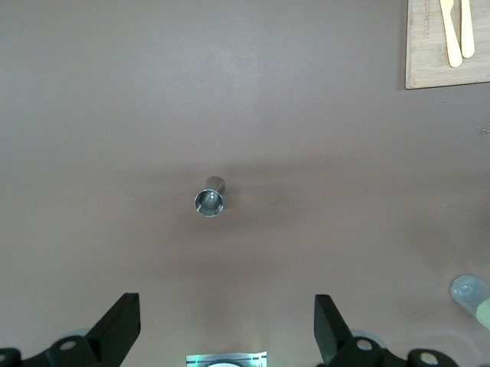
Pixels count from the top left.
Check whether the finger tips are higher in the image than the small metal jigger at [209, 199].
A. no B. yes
A
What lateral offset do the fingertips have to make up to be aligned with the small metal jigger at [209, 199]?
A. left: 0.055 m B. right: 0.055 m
A
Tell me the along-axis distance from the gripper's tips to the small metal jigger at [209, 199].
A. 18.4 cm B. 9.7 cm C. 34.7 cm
C
